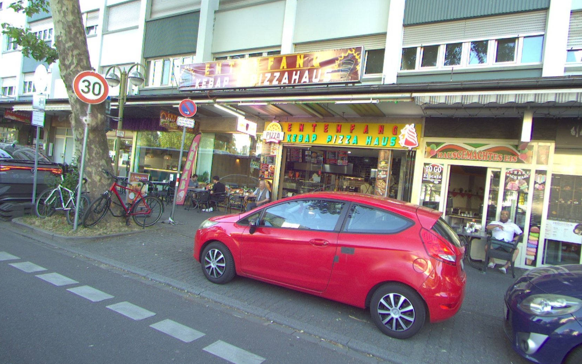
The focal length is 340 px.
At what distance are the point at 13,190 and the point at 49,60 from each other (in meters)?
3.12

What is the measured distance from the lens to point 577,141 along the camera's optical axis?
7.61 metres

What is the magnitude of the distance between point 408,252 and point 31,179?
346 inches

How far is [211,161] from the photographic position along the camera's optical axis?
522 inches

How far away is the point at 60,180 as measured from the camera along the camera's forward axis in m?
7.48

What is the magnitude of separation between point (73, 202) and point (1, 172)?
7.55 ft

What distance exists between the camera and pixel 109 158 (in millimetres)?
7225

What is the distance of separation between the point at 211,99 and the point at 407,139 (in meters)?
5.59

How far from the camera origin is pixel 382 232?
3.90 m

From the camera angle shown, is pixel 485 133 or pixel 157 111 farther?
pixel 157 111

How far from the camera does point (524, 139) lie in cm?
691

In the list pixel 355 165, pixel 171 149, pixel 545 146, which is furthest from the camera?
pixel 171 149

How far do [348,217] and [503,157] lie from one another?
19.9 feet

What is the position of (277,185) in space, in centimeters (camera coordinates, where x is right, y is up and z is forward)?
(-43, -10, 1126)

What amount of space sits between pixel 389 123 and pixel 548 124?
11.7ft

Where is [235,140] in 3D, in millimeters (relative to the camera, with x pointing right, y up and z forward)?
(-1998, 1438, 12359)

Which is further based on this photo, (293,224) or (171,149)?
(171,149)

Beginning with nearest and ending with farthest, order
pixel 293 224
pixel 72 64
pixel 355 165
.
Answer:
pixel 293 224 → pixel 72 64 → pixel 355 165

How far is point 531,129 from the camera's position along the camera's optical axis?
6.87 m

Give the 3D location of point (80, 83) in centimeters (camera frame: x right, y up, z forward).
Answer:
(-390, 175, 637)

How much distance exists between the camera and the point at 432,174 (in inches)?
356

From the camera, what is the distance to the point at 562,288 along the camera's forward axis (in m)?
3.23

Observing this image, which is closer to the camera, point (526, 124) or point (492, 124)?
point (526, 124)
